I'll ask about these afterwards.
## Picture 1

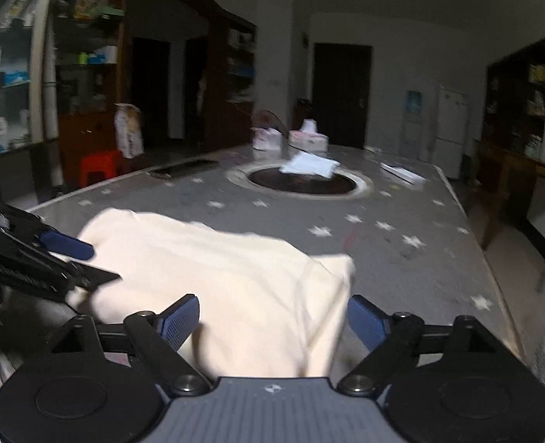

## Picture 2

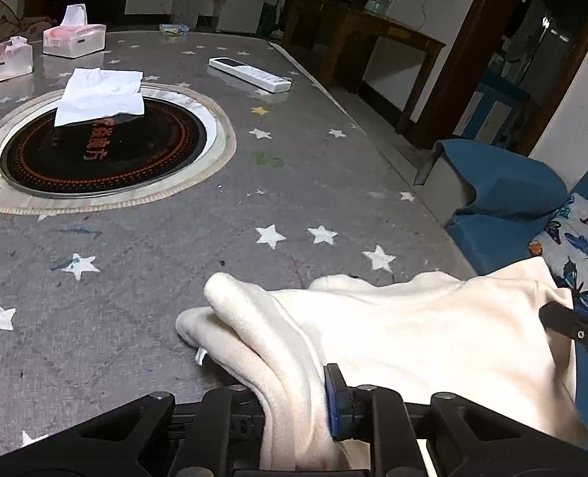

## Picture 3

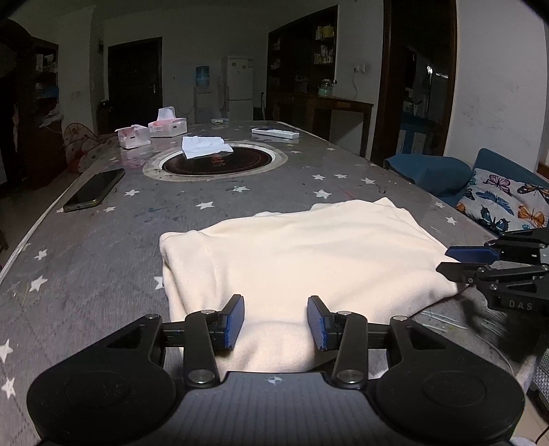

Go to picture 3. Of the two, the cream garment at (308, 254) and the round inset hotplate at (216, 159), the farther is the round inset hotplate.
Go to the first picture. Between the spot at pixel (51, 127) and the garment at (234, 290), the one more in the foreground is the garment at (234, 290).
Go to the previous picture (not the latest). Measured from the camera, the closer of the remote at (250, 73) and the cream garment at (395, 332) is the cream garment.
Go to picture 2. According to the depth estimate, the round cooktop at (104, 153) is 0.32 m from the camera.
